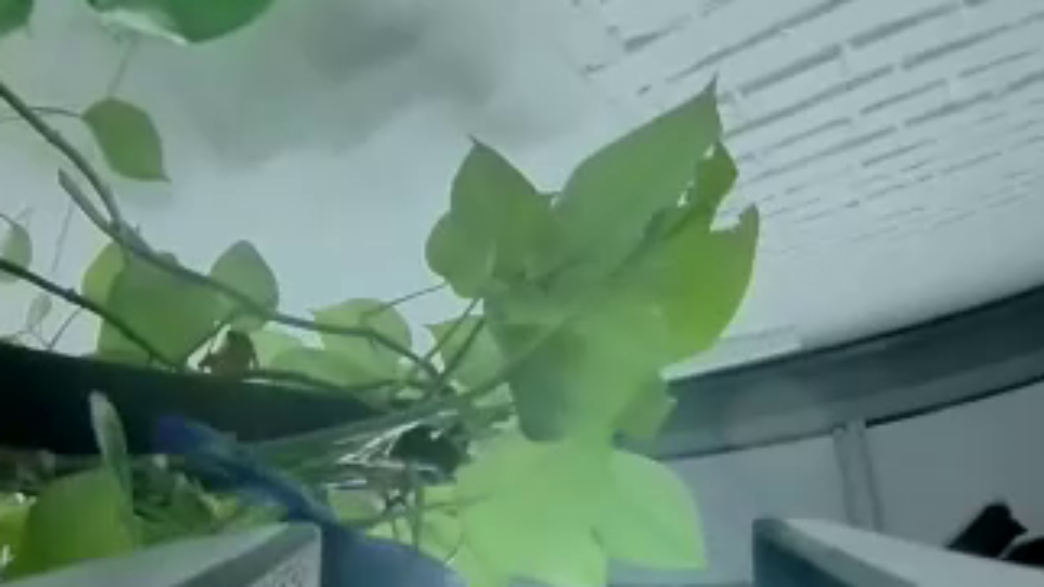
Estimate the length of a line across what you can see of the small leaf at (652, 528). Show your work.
Physical size ≈ 10.7 cm
Endpoints: (642, 566), (669, 472)
Apparent size = √((669 - 642)² + (566 - 472)²) = 98 px
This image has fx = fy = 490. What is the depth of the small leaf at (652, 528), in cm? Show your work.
Distance = focal length × physical size / apparent size = 490 × 10.7 / 98 = 53.5 cm
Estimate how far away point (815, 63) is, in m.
0.459
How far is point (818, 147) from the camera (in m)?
0.605
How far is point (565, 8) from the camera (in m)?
0.385
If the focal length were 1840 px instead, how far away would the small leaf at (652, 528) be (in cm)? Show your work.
Distance = focal length × physical size / apparent size = 1840 × 10.7 / 98 = 200.9 cm
